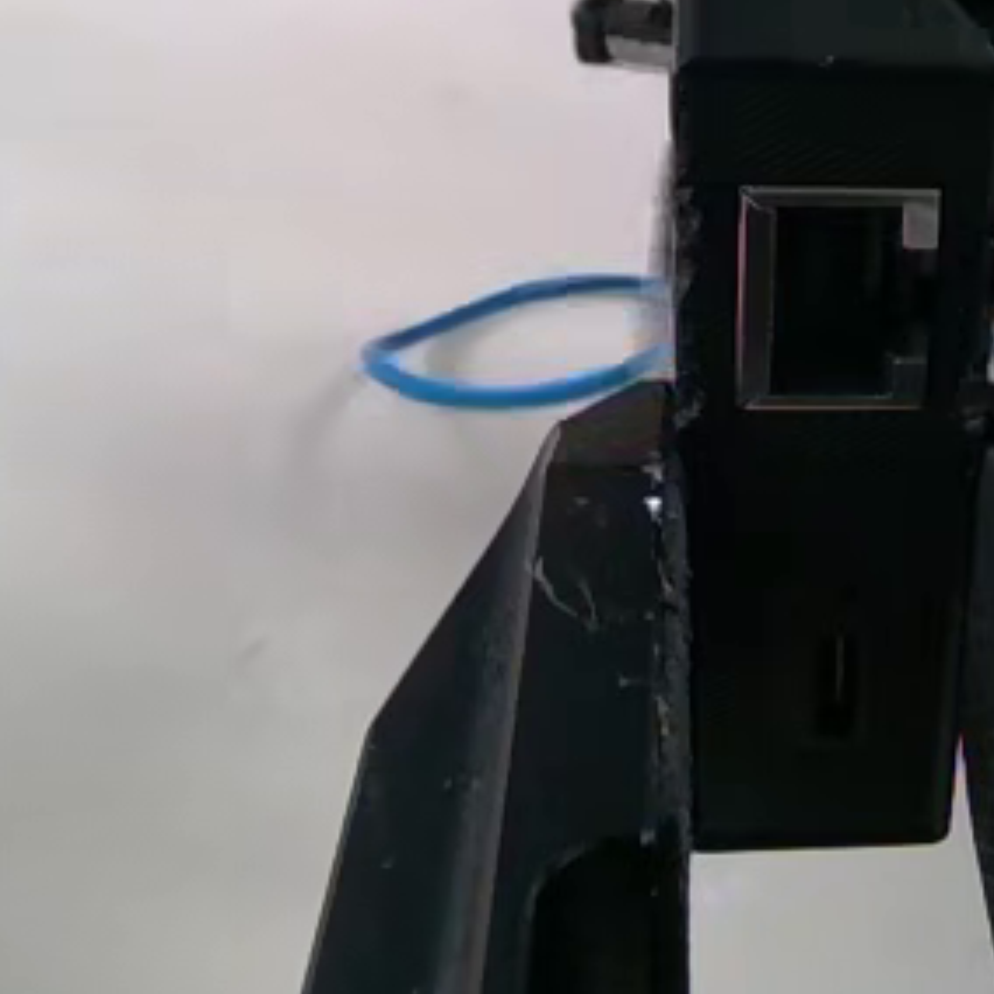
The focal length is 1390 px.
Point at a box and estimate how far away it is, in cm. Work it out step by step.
Pixel: (827, 519)
Opposite edges: (677, 393), (981, 393)
Apparent span = 981 - 677 = 304 px
Real span ≈ 2.0 cm
Distance = focal length * real span / apparent span = 1390 * 2.0 / 304 = 9.1 cm
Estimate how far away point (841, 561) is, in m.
0.091
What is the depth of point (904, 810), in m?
0.098
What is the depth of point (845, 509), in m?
0.090
